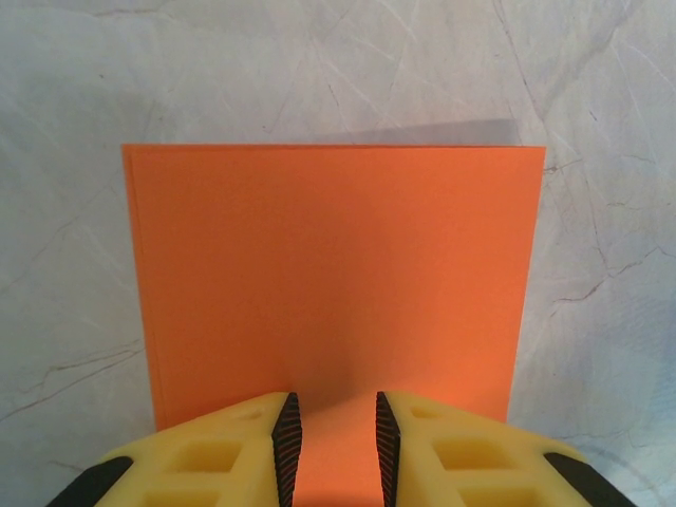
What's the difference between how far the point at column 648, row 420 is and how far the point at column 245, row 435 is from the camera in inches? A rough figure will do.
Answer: 5 inches.
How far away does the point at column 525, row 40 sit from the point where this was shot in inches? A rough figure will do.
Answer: 4 inches.
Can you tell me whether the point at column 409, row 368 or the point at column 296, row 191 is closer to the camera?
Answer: The point at column 296, row 191.
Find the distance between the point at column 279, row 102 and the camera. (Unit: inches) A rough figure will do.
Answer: 3 inches.
